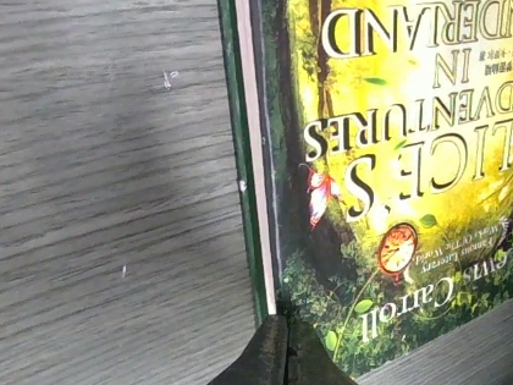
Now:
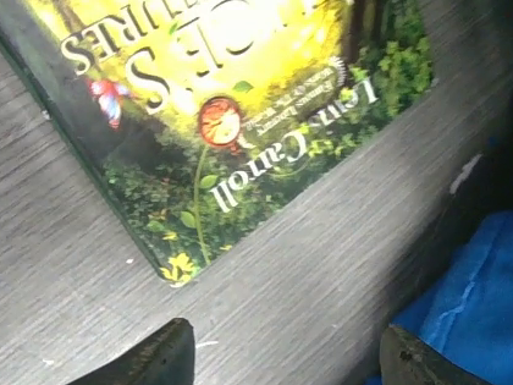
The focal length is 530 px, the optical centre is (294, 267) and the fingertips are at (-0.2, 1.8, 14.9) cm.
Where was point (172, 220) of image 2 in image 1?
[318, 337]
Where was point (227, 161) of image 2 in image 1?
[387, 290]
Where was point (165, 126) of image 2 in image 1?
[353, 238]
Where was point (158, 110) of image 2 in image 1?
[354, 220]
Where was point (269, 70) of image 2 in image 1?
[454, 211]
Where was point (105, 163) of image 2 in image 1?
[289, 259]
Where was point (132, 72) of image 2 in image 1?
[350, 175]
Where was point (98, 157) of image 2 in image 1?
[286, 250]
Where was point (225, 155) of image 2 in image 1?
[387, 284]
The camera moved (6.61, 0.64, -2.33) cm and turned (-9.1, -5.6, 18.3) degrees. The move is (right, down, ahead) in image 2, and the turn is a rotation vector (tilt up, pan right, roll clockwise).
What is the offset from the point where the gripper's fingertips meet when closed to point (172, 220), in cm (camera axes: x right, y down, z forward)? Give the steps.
Match in image 1: (318, 337)
Lens distortion: small
Corrected for the turn = (318, 337) rotated by (9.1, 5.6, -18.3) degrees = (377, 235)
Parallax in x = 377 - 172 = 205 px
Pixels from centre = 377 - 294 = 83 px
Depth = (focal length * move right - pixels from centre * move ahead) / parallax = (530 * 6.61 - 83 * (-2.33)) / 205 = (3503.3 - (-193.39)) / 205 = 3696.69 / 205 = 18.0 cm
Right of the camera = (x - centre x) * depth / focal length = (172 - 294) * 18.0 / 530 = -4.1 cm
Down from the camera = (y - centre y) * depth / focal length = (220 - 267) * 18.0 / 530 = -1.6 cm
Offset = (right, down, depth) - fingertips = (-4.1, -1.6, 18.0) - (-0.2, 1.8, 14.9) = (-3.9, -3.4, 3.1) cm
Between the fingers? no
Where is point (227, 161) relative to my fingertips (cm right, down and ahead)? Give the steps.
Match in image 1: (387, 290)
Lens distortion: small
Corrected for the turn = (387, 290) rotated by (9.1, 5.6, -18.3) degrees = (431, 167)
Parallax in x = 431 - 227 = 204 px
Pixels from centre = 431 - 294 = 137 px
Depth = (focal length * move right - pixels from centre * move ahead) / parallax = (530 * 6.61 - 137 * (-2.33)) / 204 = (3503.3 - (-319.21)) / 204 = 3822.51 / 204 = 18.7 cm
Right of the camera = (x - centre x) * depth / focal length = (227 - 294) * 18.7 / 530 = -2.4 cm
Down from the camera = (y - centre y) * depth / focal length = (161 - 267) * 18.7 / 530 = -3.7 cm
Offset = (right, down, depth) - fingertips = (-2.4, -3.7, 18.7) - (-0.2, 1.8, 14.9) = (-2.2, -5.5, 3.8) cm
Between the fingers? no
